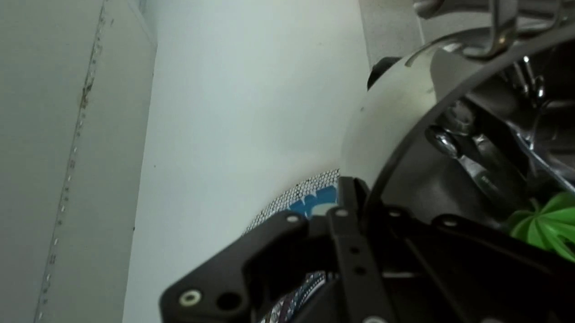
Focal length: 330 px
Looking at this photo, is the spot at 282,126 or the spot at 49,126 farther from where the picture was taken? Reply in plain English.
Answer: The spot at 282,126 lies farther out.
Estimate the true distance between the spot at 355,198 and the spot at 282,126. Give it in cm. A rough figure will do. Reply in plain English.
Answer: Best guess: 44 cm.
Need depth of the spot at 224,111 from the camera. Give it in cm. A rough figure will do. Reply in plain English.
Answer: Looks like 59 cm.
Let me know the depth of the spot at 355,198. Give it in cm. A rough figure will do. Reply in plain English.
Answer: Approximately 14 cm.
